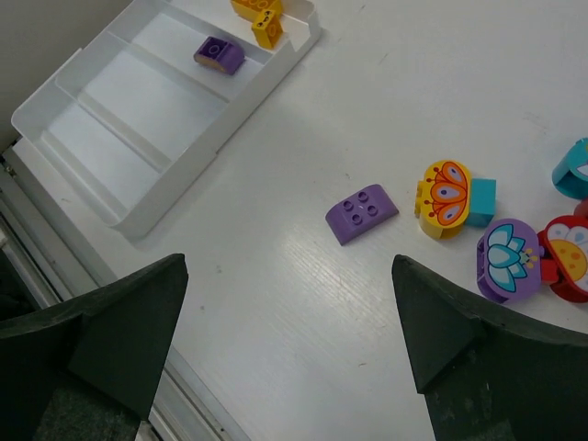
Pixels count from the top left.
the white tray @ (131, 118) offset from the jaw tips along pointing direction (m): 0.318
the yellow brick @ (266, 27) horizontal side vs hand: left
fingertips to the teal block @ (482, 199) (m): 0.213
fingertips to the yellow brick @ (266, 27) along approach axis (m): 0.366
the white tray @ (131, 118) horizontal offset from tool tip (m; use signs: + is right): -0.219
